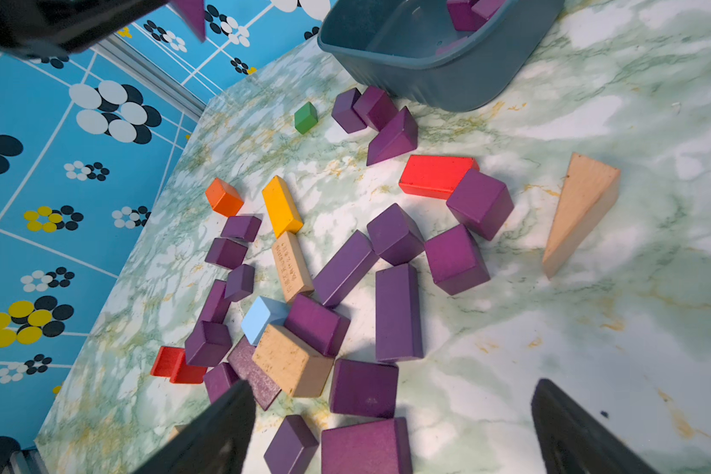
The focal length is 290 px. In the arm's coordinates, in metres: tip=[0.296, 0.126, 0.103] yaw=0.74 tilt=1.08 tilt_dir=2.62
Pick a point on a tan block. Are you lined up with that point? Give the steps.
Tan block: at (290, 361)
Going straight down, the gripper lands at: (467, 404)
Offset right in the picture ≈ -0.117 m
Offset up in the picture ≈ 0.024 m
Picture right, in the arm's axes = (cos(yaw), sin(yaw)) = (cos(0.74), sin(0.74)) = (0.738, 0.674)
Picture up, in the arm's axes = (-sin(yaw), cos(yaw)) = (-0.674, 0.738)
Move = offset right * picture right + offset up * picture up = -0.117 * (0.738, 0.674) + 0.024 * (-0.674, 0.738) = (-0.103, -0.061) m
New position = tip + move = (0.296, 0.126) + (-0.103, -0.061) = (0.193, 0.065) m
Distance to move = sqrt((-0.103)^2 + (-0.061)^2) = 0.120 m
Lined up (within 0.02 m)? 0.120 >= 0.02, so no
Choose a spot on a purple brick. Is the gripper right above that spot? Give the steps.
Purple brick: at (353, 260)
Going straight down, the gripper lands at: (467, 404)
Offset right in the picture ≈ -0.077 m
Offset up in the picture ≈ 0.096 m
Picture right, in the arm's axes = (cos(yaw), sin(yaw)) = (cos(0.74), sin(0.74)) = (0.738, 0.674)
Picture up, in the arm's axes = (-sin(yaw), cos(yaw)) = (-0.674, 0.738)
Move = offset right * picture right + offset up * picture up = -0.077 * (0.738, 0.674) + 0.096 * (-0.674, 0.738) = (-0.122, 0.019) m
New position = tip + move = (0.296, 0.126) + (-0.122, 0.019) = (0.174, 0.145) m
Distance to move = sqrt((-0.122)^2 + 0.019^2) = 0.123 m
Lined up (within 0.02 m)? 0.123 >= 0.02, so no
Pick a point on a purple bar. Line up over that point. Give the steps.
Purple bar: at (365, 451)
Going straight down, the gripper lands at: (467, 404)
Offset right in the picture ≈ -0.060 m
Offset up in the picture ≈ -0.023 m
Picture right, in the arm's axes = (cos(yaw), sin(yaw)) = (cos(0.74), sin(0.74)) = (0.738, 0.674)
Picture up, in the arm's axes = (-sin(yaw), cos(yaw)) = (-0.674, 0.738)
Move = offset right * picture right + offset up * picture up = -0.060 * (0.738, 0.674) + (-0.023) * (-0.674, 0.738) = (-0.029, -0.057) m
New position = tip + move = (0.296, 0.126) + (-0.029, -0.057) = (0.267, 0.069) m
Distance to move = sqrt((-0.029)^2 + (-0.057)^2) = 0.064 m
Lined up already (within 0.02 m)? 0.064 >= 0.02, so no
